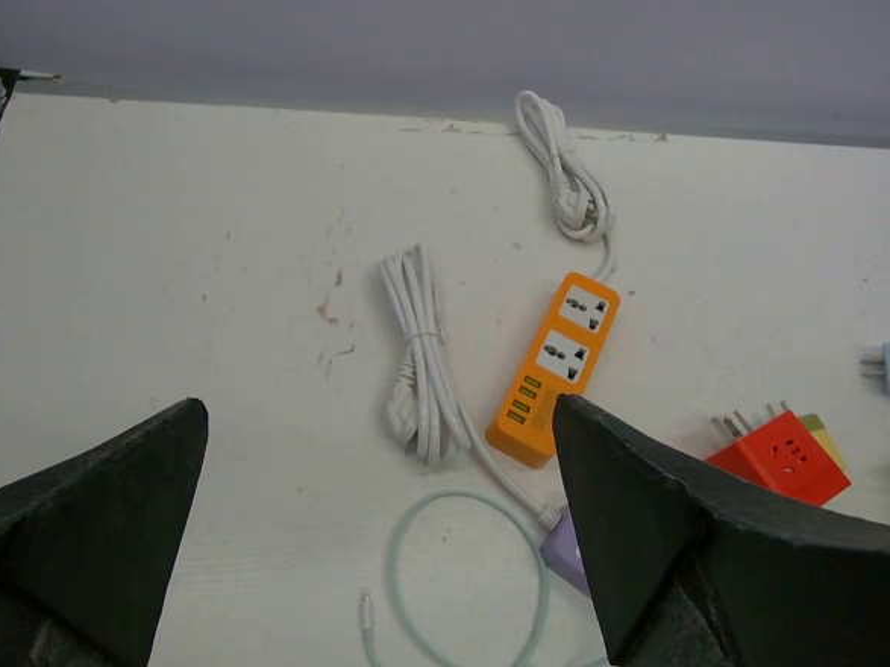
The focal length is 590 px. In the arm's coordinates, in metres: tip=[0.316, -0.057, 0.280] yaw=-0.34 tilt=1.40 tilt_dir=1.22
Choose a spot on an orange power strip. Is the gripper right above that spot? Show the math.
Orange power strip: pixel (558, 364)
Going straight down, the gripper lands at: (352, 571)
Offset right in the image: about 0.144 m
Offset up in the image: about 0.140 m
Image right, in the arm's axes = (cos(yaw), sin(yaw)) = (cos(-0.34), sin(-0.34)) = (0.943, -0.333)
Image up, in the arm's axes = (-sin(yaw), cos(yaw)) = (0.333, 0.943)
Move = offset right * image right + offset up * image up = 0.144 * (0.943, -0.333) + 0.140 * (0.333, 0.943) = (0.182, 0.084) m
Target = tip + move = (0.316, -0.057) + (0.182, 0.084) = (0.498, 0.027) m
Distance to move = sqrt(0.182^2 + 0.084^2) = 0.200 m
Lined up (within 0.02 m)? 0.200 >= 0.02, so no
